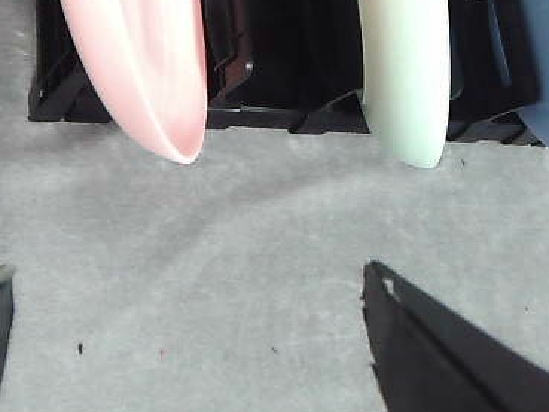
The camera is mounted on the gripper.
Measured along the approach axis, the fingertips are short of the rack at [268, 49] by 0.295 meters.
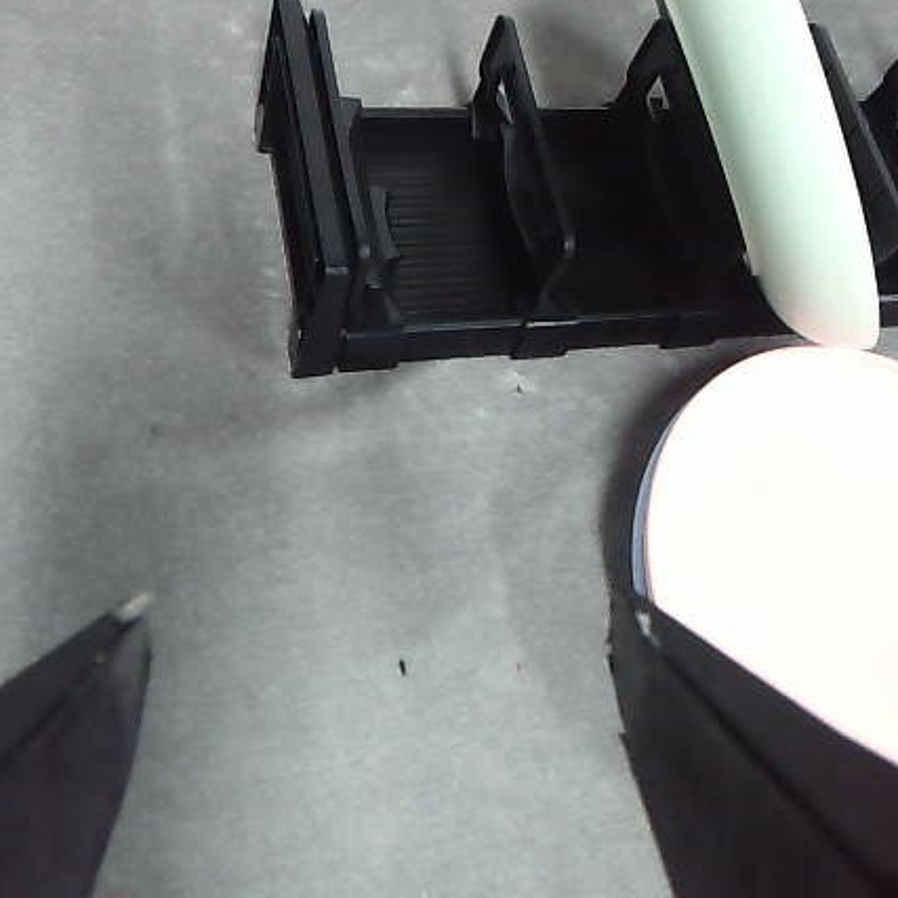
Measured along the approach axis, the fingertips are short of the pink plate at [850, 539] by 0.241 meters.
